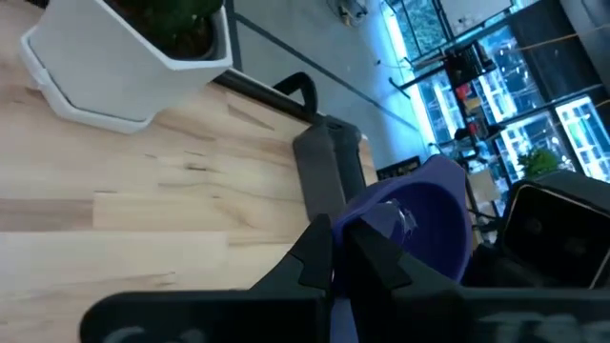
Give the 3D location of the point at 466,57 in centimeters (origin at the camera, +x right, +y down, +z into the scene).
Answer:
(178.9, -131.7, 345.2)

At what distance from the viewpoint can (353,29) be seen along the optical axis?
372.8 cm

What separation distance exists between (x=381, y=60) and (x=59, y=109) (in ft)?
13.699

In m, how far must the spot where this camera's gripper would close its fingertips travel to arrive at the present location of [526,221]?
0.130

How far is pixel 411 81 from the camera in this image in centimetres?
393.4

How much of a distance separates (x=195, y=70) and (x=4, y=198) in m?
0.181

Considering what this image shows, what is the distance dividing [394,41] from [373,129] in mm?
1785

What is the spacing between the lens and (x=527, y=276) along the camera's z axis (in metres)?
0.168

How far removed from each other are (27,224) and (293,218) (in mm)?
346

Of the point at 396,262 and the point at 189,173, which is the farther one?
the point at 189,173

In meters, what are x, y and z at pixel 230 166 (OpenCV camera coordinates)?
(-0.113, -0.012, 0.450)

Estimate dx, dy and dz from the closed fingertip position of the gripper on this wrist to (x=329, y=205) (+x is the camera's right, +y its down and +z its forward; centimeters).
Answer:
(2.7, 3.4, 42.6)

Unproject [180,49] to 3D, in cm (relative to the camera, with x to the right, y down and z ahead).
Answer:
(-11.1, -10.9, 26.6)

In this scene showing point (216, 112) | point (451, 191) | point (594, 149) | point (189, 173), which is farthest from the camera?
point (594, 149)

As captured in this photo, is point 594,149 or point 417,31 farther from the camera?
point 417,31

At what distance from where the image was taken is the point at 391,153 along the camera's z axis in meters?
3.244

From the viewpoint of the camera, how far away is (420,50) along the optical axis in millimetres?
3858

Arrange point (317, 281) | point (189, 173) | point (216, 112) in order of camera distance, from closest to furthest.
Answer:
point (317, 281) → point (189, 173) → point (216, 112)

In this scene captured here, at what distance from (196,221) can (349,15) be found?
3962mm

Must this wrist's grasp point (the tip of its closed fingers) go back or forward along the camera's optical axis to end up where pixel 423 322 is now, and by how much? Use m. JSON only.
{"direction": "back", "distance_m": 0.064}

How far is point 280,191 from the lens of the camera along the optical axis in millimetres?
524

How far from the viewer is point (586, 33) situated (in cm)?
314.8

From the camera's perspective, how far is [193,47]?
27.8 cm

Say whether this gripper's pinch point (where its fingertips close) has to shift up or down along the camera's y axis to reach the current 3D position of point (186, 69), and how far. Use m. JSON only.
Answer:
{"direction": "up", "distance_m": 0.105}

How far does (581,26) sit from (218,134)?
4.283 metres

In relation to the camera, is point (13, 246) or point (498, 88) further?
point (498, 88)

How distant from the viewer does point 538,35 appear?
335.4 cm
